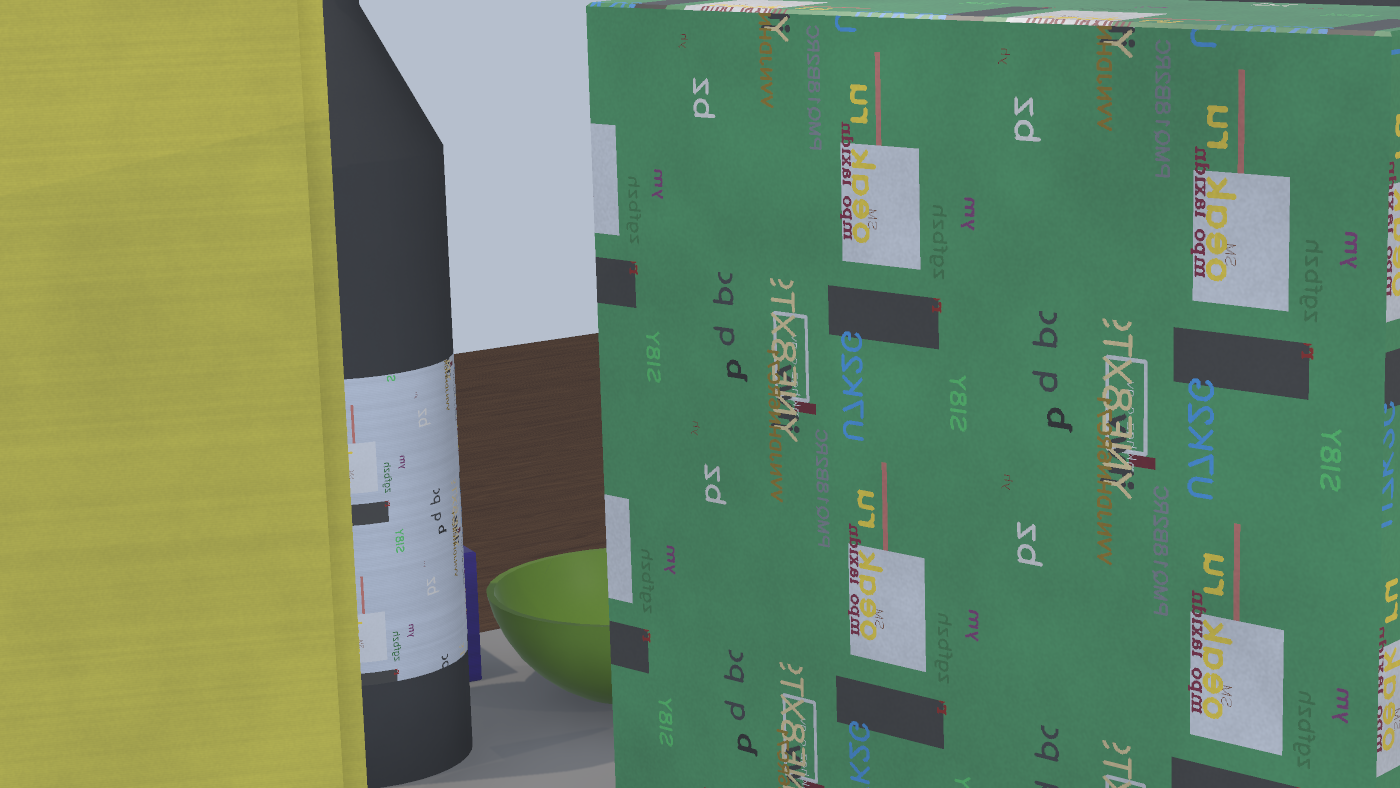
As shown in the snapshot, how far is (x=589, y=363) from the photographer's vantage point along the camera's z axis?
571.4cm

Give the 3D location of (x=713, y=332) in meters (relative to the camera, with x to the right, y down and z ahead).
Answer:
(0.003, -0.013, 0.594)

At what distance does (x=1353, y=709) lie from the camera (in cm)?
50.2

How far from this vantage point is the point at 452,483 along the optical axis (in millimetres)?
1049

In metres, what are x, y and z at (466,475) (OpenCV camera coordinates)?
(-0.398, 0.139, 4.791)

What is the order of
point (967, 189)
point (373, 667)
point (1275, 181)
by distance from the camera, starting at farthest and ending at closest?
point (373, 667), point (967, 189), point (1275, 181)

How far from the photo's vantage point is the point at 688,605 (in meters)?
0.613

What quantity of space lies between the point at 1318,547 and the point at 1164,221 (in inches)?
2.56

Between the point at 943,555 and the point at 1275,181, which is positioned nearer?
the point at 1275,181

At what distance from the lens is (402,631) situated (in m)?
1.035

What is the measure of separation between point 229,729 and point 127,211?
0.130m

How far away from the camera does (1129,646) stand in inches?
21.01

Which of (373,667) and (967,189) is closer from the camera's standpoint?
(967,189)

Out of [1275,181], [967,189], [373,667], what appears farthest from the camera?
[373,667]

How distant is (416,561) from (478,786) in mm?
87

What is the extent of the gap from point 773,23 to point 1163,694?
155 mm

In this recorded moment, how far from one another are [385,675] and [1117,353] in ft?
1.828

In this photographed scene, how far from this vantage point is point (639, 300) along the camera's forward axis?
0.607 metres

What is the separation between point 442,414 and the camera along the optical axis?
103.8 cm

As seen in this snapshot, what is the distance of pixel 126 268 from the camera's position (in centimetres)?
66.1

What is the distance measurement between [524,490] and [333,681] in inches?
157.04

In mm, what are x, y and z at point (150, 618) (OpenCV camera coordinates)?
(-133, 54, 679)
